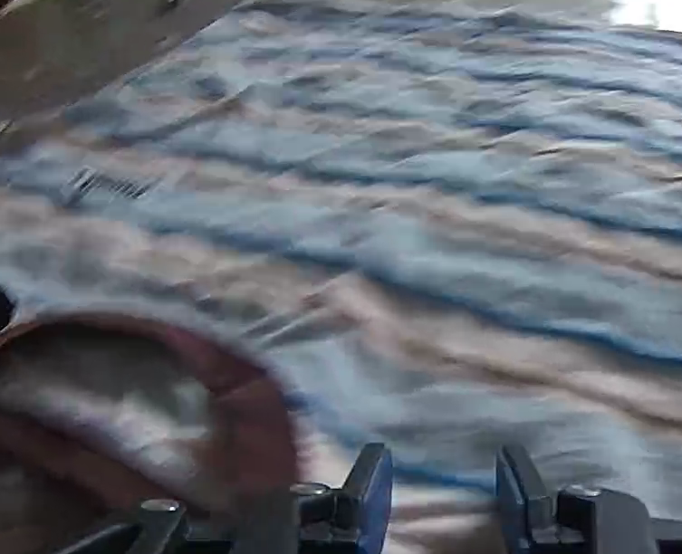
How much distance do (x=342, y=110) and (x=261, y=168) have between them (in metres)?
0.066

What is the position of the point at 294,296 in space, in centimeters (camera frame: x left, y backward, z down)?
(1.6, -23.2, 0.7)

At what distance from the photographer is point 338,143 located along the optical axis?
0.327 meters

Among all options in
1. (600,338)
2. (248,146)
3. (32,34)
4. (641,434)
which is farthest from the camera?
(32,34)

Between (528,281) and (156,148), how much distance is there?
0.218 meters

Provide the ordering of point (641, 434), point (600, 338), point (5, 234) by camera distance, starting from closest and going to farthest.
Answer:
point (641, 434)
point (600, 338)
point (5, 234)

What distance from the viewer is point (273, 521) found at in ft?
0.268

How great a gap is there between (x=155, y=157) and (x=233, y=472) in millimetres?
209

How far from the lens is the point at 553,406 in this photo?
18.3 cm

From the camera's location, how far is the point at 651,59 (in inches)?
14.32

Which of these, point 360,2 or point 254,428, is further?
point 360,2

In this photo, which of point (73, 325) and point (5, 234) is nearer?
point (73, 325)

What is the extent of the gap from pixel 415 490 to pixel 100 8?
633 mm

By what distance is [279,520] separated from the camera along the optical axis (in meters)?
0.082

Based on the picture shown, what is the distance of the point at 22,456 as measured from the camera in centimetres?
20.1

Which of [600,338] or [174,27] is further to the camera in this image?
[174,27]

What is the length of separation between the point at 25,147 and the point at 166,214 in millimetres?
144

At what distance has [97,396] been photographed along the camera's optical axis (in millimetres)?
212

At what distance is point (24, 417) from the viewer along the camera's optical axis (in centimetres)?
21.0

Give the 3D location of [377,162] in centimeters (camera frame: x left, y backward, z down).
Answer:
(-1.6, -30.7, -5.2)

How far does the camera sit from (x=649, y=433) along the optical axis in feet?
0.554

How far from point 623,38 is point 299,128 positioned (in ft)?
0.723

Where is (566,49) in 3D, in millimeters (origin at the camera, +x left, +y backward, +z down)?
(-136, -386, -143)
